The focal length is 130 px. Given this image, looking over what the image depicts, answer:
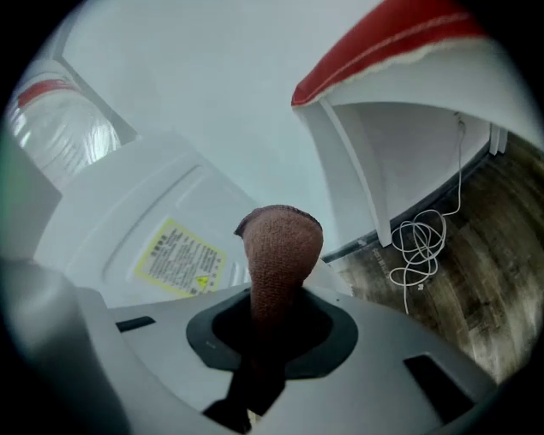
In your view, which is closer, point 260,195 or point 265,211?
point 265,211

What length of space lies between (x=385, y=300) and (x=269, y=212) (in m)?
0.703

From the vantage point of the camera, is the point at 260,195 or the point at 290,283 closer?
the point at 290,283

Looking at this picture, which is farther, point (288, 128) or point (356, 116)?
point (288, 128)

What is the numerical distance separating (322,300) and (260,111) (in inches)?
15.34

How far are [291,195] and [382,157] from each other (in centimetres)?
32.0

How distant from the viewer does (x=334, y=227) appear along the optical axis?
0.526 metres

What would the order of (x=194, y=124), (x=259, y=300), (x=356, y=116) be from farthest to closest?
(x=194, y=124) > (x=356, y=116) > (x=259, y=300)

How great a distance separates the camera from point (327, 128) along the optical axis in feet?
0.947

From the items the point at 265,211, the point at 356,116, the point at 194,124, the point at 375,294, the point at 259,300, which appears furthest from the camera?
the point at 375,294

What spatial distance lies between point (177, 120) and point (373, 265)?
981 millimetres

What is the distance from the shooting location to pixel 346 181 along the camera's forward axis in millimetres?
387

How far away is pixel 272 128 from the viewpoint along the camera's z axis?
30.6cm

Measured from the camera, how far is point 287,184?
41.1cm

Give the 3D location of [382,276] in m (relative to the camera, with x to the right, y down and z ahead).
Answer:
(0.527, 0.280, 0.469)

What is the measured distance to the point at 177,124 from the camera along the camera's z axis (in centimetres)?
28.6

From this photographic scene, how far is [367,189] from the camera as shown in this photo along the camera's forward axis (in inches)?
13.90

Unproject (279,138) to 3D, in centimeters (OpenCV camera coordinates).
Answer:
(2.0, -21.6, 32.0)

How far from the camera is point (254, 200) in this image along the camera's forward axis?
1.485 feet

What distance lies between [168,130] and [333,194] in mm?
583

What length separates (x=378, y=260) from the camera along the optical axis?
52.2 centimetres

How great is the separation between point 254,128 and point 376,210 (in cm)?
48.6

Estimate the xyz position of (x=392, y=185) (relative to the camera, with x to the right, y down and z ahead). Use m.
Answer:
(0.455, -0.124, 0.373)
